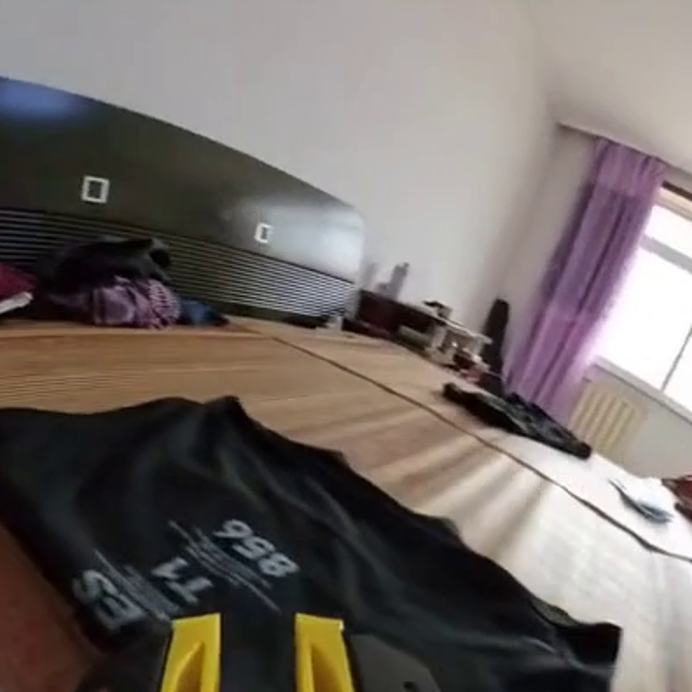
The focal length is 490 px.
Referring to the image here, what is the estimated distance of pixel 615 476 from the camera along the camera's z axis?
92.59 inches

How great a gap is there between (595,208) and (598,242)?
0.477m

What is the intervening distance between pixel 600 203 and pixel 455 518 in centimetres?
695.5

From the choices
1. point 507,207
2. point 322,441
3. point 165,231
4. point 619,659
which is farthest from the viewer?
point 507,207

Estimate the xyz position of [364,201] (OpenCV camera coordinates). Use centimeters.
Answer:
(16.4, -113.4, 401.7)

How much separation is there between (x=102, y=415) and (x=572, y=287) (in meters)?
6.845

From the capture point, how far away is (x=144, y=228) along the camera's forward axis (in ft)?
7.961

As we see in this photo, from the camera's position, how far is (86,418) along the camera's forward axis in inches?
33.02

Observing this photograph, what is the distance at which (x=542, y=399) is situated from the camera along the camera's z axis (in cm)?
658.6

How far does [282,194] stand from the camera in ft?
10.593

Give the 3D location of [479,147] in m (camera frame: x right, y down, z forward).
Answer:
(1.399, -2.140, 5.255)

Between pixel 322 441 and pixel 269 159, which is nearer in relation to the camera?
pixel 322 441

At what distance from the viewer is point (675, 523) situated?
183.1 centimetres

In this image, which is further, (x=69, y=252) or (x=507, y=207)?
(x=507, y=207)

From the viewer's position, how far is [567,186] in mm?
6929

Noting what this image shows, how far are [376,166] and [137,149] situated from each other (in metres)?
2.110

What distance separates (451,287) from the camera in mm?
5853

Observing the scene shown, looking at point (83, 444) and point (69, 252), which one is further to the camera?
point (69, 252)

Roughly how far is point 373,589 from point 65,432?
1.870ft

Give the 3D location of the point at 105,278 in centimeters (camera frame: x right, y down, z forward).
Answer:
(-86.4, -30.5, 177.5)

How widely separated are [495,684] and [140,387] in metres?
0.990

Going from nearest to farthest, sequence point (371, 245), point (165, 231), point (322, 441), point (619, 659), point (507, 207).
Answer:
point (619, 659) → point (322, 441) → point (165, 231) → point (371, 245) → point (507, 207)

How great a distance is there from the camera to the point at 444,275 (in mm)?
5601
